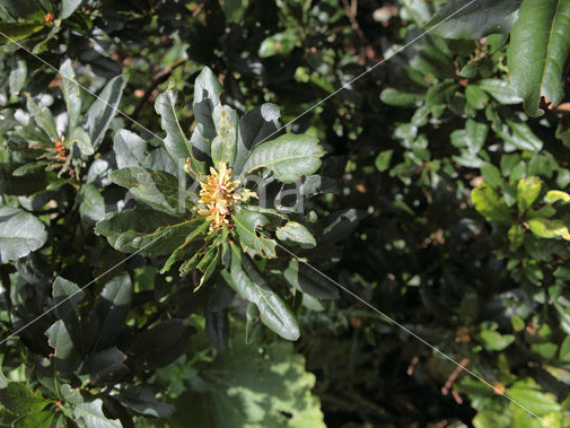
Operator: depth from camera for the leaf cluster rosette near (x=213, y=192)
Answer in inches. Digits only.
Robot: 19.3
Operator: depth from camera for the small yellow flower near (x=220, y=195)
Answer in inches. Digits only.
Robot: 19.1
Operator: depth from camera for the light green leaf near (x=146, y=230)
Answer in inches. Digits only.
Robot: 19.1
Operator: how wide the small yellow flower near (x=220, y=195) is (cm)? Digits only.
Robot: 4.2
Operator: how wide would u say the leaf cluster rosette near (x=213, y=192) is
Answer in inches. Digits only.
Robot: 5.4
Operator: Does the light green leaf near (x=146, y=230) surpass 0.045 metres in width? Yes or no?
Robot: No
